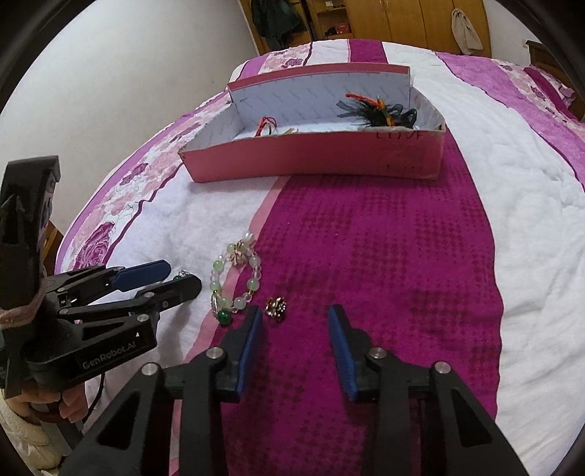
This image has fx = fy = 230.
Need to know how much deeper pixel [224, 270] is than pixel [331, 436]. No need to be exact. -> Approximately 3 inches.
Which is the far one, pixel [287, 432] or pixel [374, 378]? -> Pixel [287, 432].
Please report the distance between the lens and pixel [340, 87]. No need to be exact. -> Approximately 10 inches.
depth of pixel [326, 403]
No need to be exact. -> Approximately 4 inches.
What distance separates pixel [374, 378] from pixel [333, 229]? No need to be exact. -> Approximately 4 inches.
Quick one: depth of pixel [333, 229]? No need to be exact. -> Approximately 6 inches.
